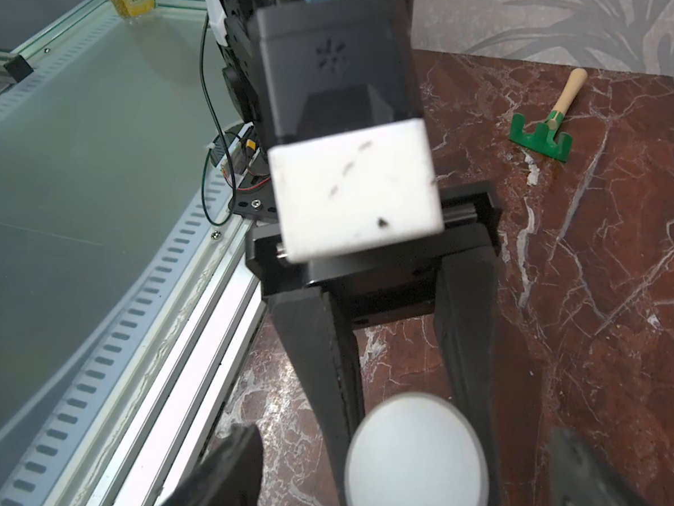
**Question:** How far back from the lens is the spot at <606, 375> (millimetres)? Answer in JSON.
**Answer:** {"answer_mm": 289}

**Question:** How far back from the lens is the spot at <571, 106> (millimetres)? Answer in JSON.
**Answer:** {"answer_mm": 455}

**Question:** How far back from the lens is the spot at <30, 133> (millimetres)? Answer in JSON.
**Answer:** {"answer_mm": 586}

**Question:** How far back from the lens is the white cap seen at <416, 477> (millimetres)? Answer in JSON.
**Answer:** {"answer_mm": 103}

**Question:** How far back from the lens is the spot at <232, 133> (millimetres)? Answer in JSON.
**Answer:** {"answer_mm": 518}

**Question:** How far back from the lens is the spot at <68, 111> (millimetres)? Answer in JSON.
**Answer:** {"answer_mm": 602}

